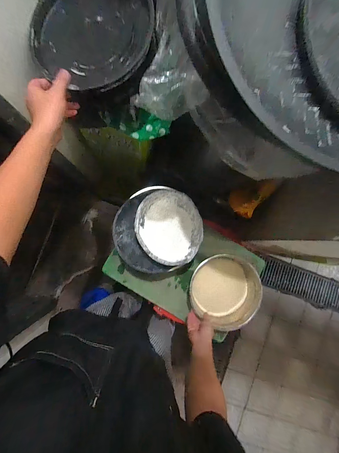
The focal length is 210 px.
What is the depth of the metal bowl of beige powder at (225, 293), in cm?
85.9
